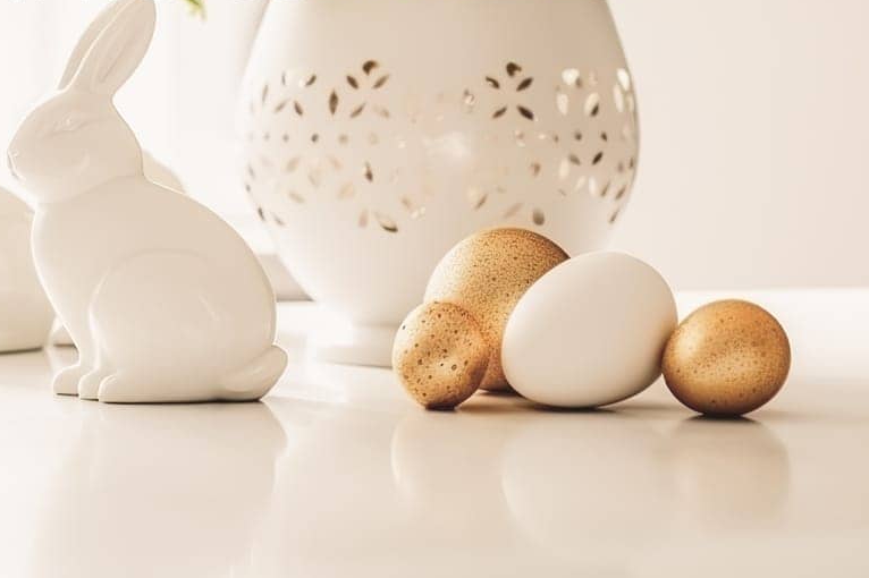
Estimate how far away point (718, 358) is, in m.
1.67
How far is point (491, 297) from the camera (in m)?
1.71
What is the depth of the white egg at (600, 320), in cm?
168.0
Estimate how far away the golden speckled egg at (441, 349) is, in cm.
168.7
